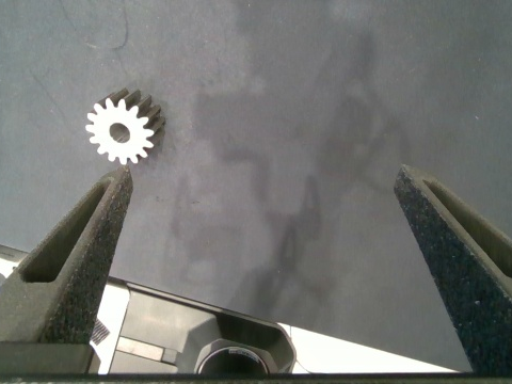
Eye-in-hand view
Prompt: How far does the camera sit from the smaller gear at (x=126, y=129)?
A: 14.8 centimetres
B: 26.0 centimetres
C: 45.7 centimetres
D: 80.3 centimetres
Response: B

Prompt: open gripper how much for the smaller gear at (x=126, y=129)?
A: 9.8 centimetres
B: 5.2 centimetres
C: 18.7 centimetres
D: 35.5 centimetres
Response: B

